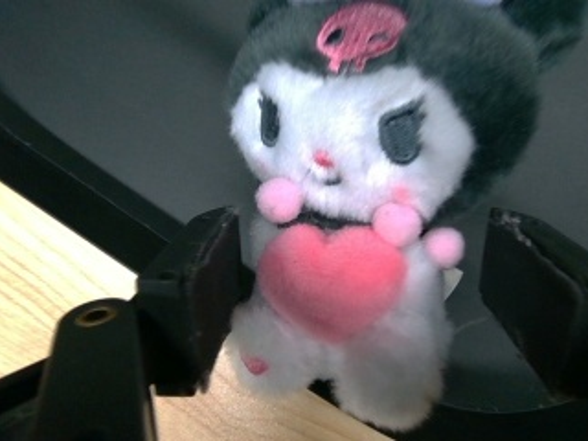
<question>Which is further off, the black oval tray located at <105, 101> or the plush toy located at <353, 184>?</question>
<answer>the black oval tray</answer>
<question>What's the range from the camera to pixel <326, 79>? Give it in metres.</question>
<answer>0.083 meters</answer>
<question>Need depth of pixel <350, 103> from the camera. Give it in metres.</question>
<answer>0.080 meters</answer>
